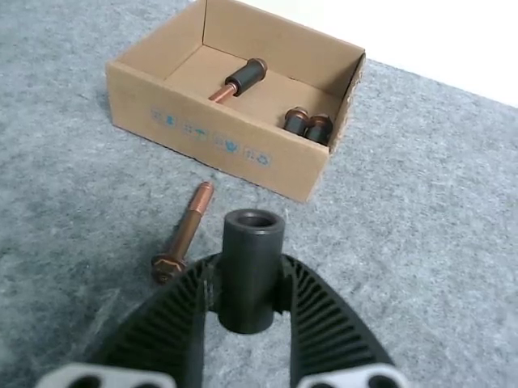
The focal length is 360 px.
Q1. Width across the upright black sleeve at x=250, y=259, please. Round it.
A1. about 2 centimeters

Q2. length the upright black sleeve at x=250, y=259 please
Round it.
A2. about 4 centimeters

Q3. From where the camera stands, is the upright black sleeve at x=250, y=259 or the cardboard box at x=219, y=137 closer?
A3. the upright black sleeve

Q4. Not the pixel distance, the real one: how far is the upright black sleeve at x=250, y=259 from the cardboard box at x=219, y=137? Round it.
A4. about 14 centimeters

